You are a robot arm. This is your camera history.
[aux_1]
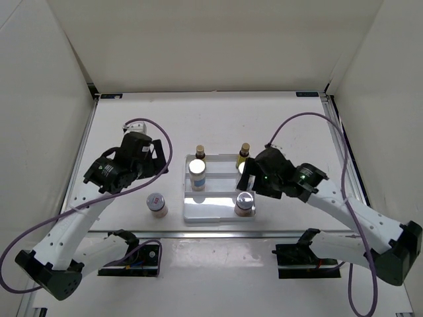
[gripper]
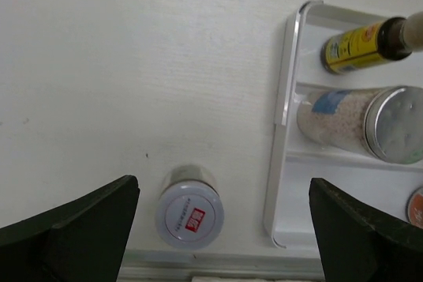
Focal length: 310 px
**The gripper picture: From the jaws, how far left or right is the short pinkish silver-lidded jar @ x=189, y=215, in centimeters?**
3.3 centimeters to the left.

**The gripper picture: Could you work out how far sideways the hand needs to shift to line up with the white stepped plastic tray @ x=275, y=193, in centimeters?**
5.1 centimeters to the right.

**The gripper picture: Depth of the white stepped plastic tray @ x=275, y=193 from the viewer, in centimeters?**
34.7 centimeters.

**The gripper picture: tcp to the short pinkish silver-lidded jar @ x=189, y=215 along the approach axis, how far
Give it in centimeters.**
4.5 centimeters.

